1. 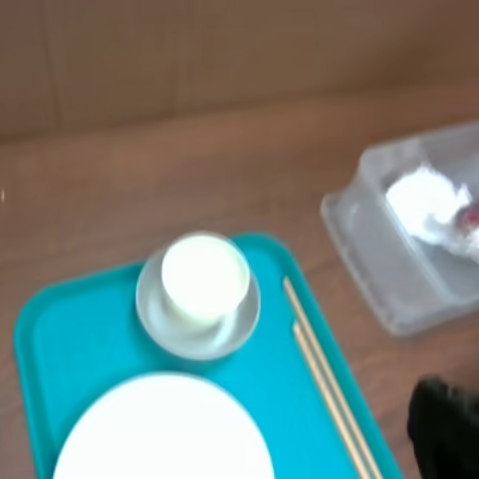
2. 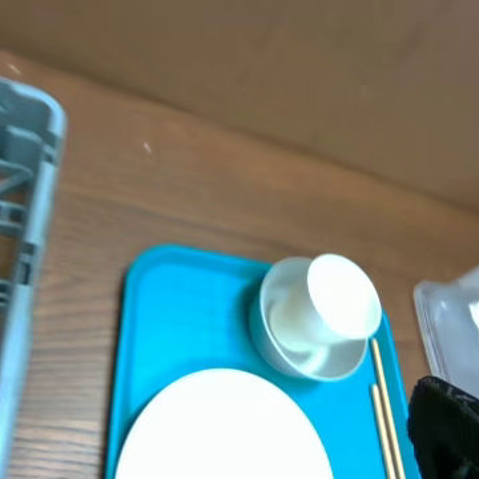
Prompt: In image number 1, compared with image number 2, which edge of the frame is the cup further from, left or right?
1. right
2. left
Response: 1

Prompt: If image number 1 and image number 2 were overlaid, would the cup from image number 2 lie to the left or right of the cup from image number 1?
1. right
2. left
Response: 1

